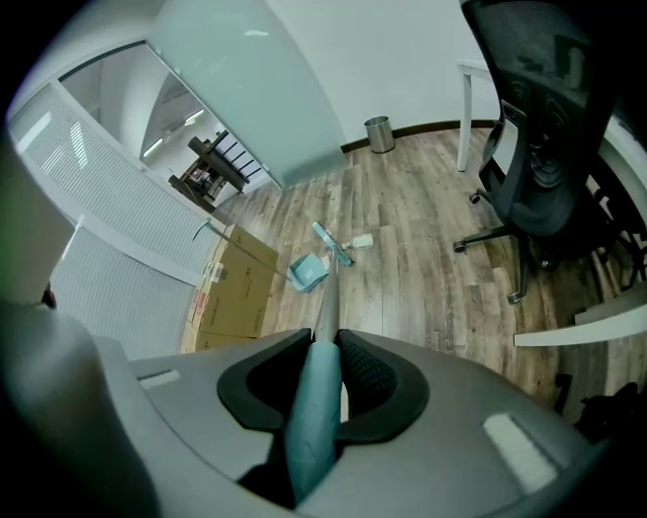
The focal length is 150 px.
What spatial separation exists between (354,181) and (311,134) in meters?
0.59

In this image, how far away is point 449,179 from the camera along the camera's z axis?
2.791 ft

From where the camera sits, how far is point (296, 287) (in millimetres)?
938

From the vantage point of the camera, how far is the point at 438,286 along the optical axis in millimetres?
649

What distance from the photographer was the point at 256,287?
1018 mm

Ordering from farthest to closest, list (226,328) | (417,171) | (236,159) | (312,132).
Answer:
(236,159) > (312,132) > (417,171) > (226,328)

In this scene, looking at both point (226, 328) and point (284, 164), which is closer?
point (226, 328)

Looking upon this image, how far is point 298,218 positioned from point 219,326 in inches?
41.49

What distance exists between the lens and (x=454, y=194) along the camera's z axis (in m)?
0.79

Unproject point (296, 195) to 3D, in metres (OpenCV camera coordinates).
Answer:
(-0.328, -0.646, 1.570)

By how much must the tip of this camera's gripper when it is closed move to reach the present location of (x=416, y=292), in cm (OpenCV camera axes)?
(45.3, 13.5, 58.1)

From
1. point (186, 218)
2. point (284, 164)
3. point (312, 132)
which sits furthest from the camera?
point (284, 164)

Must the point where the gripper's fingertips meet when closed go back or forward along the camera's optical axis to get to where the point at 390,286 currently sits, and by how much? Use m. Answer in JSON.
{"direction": "forward", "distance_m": 0.652}

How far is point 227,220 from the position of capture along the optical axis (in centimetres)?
228.1

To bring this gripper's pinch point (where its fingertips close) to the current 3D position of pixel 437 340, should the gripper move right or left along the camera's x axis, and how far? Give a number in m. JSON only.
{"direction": "right", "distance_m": 0.509}

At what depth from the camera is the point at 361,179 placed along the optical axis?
1.23 m

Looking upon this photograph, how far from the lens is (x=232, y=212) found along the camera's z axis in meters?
2.33

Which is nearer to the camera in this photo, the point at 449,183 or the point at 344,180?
the point at 449,183

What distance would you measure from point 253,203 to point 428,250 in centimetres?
220.4

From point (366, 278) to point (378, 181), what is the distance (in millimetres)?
811

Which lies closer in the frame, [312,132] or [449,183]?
[449,183]

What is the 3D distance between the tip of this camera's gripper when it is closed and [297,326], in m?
0.90

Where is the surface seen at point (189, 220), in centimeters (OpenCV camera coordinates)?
(-97.9, -25.1, 85.3)

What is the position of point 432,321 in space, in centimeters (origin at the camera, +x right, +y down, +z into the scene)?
(49.3, 30.9, 59.8)

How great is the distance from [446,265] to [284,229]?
50.46 inches

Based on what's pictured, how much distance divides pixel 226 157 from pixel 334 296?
2849 millimetres

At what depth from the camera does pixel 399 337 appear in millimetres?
631
